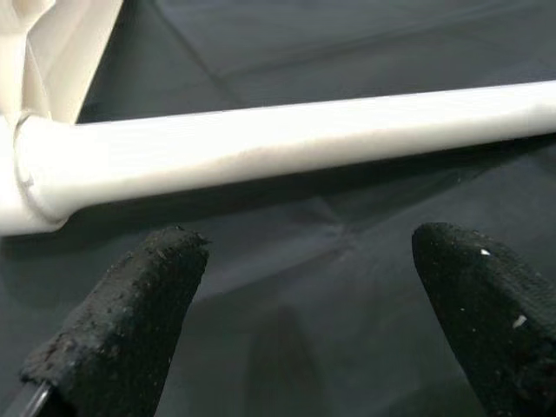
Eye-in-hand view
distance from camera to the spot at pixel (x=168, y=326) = 77 mm
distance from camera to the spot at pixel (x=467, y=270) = 75 mm
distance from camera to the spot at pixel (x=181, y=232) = 88 mm
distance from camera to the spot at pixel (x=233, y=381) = 133 mm
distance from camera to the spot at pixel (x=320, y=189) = 190 mm
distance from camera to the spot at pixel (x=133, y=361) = 63 mm
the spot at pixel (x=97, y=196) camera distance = 149 mm
